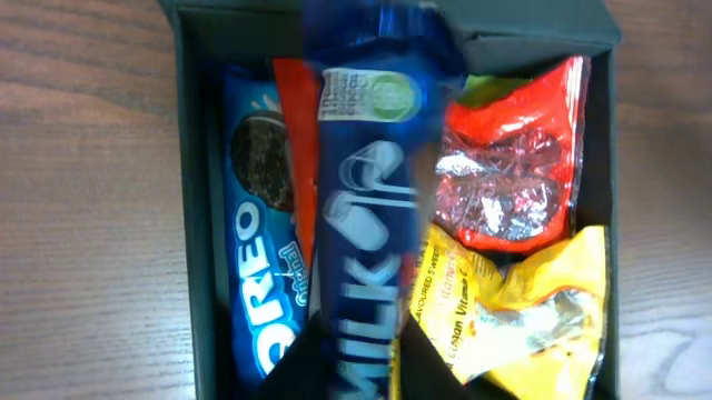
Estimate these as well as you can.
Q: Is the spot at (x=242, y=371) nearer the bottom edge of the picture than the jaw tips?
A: Yes.
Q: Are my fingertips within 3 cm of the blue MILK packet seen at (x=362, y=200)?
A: No.
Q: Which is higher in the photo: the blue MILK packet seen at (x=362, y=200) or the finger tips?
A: The blue MILK packet seen at (x=362, y=200).
